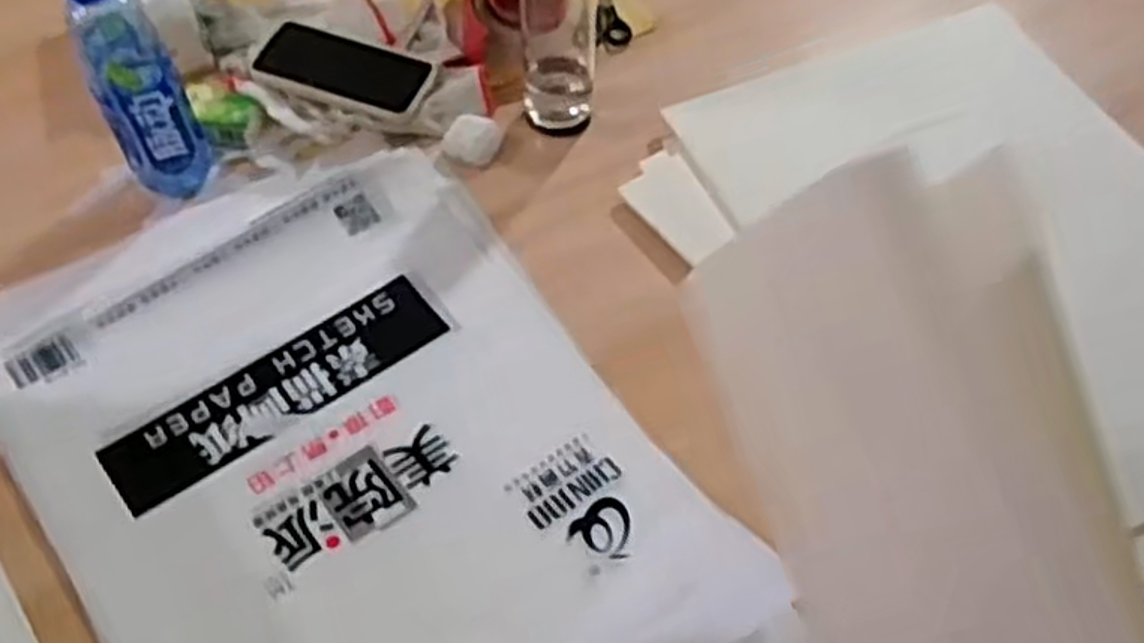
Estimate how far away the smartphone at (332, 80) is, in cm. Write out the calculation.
Opposite edges: (259, 49), (425, 98)
Physical span across the view ≈ 16.1 cm
Span in pixels = √((425 - 259)² + (98 - 49)²) = 173 px
Focal length ≈ 1000 px
Distance = focal length × physical span / span in pixels = 1000 × 16.1 / 173 = 93.1 cm
